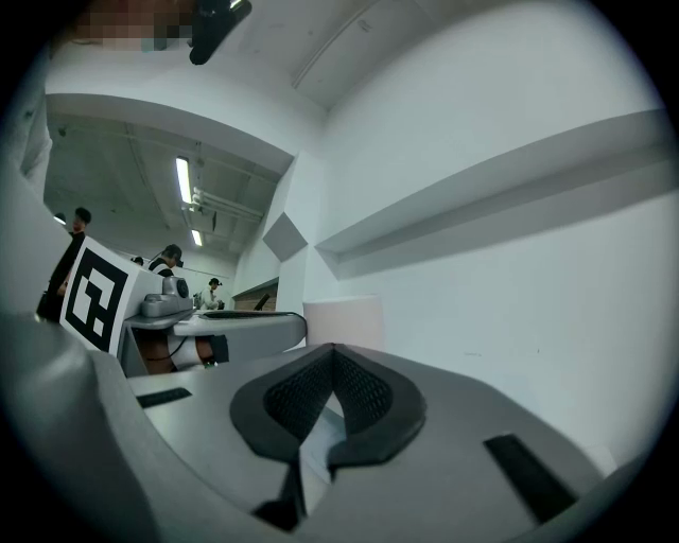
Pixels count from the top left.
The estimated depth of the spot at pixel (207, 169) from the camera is 202 centimetres.
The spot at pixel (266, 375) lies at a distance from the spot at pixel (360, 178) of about 72 centimetres.
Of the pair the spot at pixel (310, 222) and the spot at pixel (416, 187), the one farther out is the spot at pixel (310, 222).
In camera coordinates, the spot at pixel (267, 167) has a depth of 102 centimetres.
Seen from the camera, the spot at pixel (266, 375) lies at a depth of 6 centimetres.
